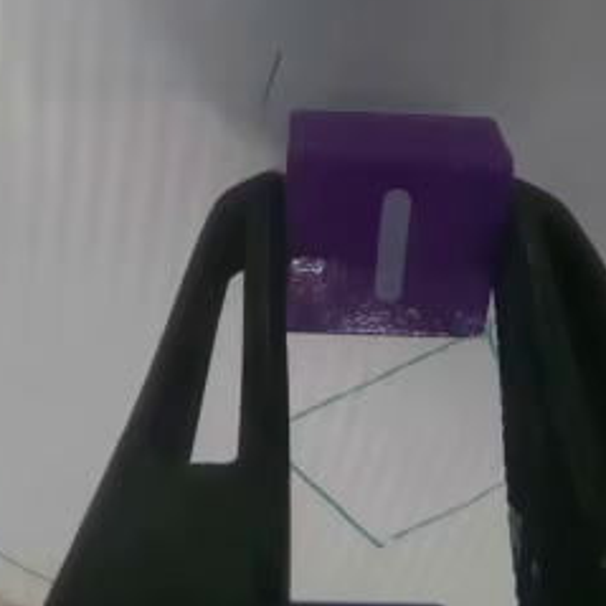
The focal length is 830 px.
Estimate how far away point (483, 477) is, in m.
0.18
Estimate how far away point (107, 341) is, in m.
0.15
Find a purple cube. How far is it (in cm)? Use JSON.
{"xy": [396, 178], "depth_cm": 11.1}
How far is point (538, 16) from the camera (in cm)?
12.7
